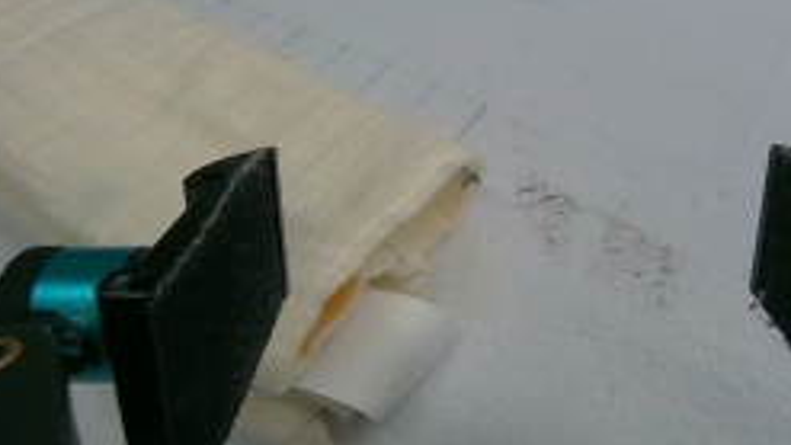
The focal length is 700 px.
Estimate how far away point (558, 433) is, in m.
0.153
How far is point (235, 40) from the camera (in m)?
0.219
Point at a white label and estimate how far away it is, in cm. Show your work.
Location: (379, 363)
Endpoints: (337, 410), (422, 302)
Span in the image = sqrt((422 - 337)^2 + (410 - 302)^2) = 137 px
Actual span ≈ 3.2 cm
Distance from the camera = focal length * actual span / span in the image = 700 * 3.2 / 137 = 16.4 cm
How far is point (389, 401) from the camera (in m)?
0.154
